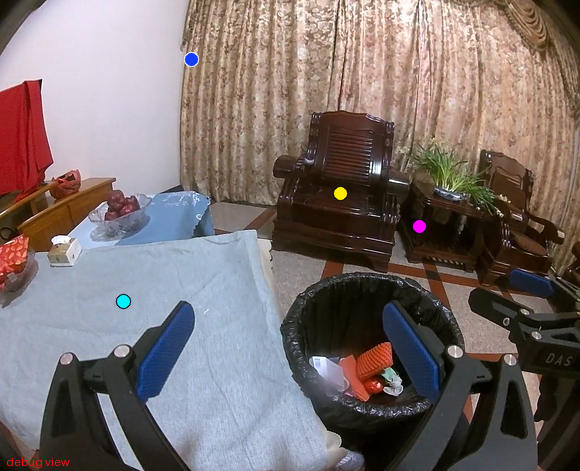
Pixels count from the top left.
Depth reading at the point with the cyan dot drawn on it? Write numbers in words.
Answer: four hundred millimetres
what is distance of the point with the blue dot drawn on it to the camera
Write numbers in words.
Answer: one thousand nine hundred eighteen millimetres
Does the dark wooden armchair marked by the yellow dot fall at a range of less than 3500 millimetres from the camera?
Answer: yes
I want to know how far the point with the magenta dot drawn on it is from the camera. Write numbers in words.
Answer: one thousand four hundred thirty-nine millimetres
